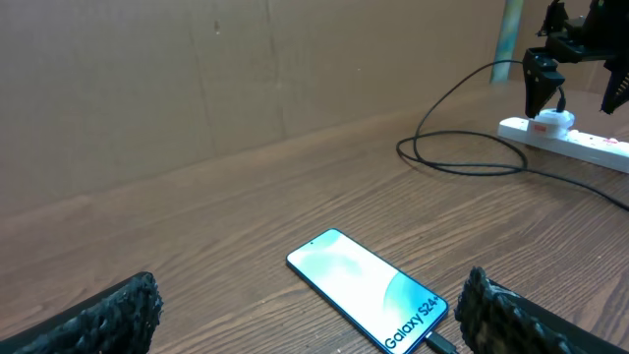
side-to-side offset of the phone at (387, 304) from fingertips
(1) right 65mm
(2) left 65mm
1
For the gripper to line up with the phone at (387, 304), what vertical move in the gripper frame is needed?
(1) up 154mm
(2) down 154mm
2
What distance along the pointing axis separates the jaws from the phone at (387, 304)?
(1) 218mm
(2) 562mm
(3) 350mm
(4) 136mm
4
